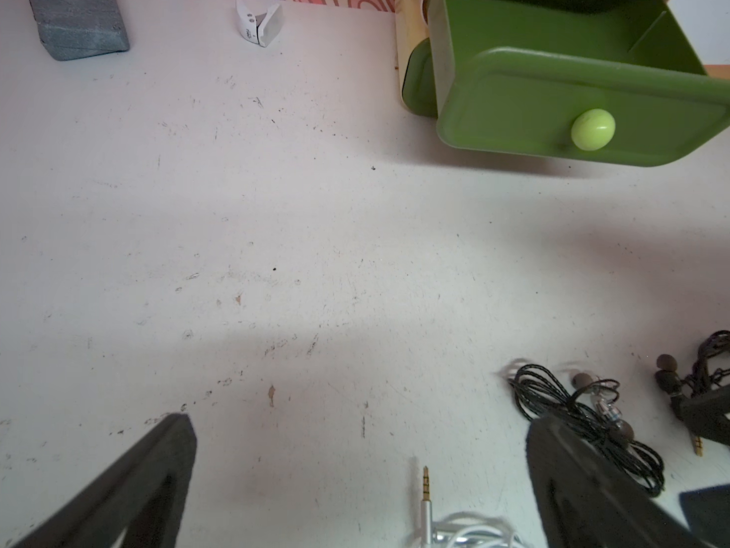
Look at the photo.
Suppose the wrist-camera picture is spun 180 degrees. Of the white clip or the light-green knob, which ends up closer to the image's bottom?
1) the light-green knob
2) the white clip
2

If the arm adds an item to the left end of the row formed by the light-green knob and the white clip, which one does it go next to, the light-green knob or the white clip?
1) the light-green knob
2) the white clip
2

Suppose a person claims the light-green knob is farther from the lens than the white clip. Is that person right or wrong?
1) right
2) wrong
2

Calling sorted(objects, key=lambda o: o.y) on pixel coordinates with y pointing down, which is first, the grey block located at (75, 9) or the light-green knob?
1) the grey block
2) the light-green knob
1

If the camera image is displayed rotated a half-turn, which side, right or left, would the light-green knob be on relative to the grey block located at (75, 9)?
1) right
2) left
2

Packing a shelf left to right in the order shown in the photo, does the white clip go in before or after the grey block located at (75, 9)?
1) after
2) before
1

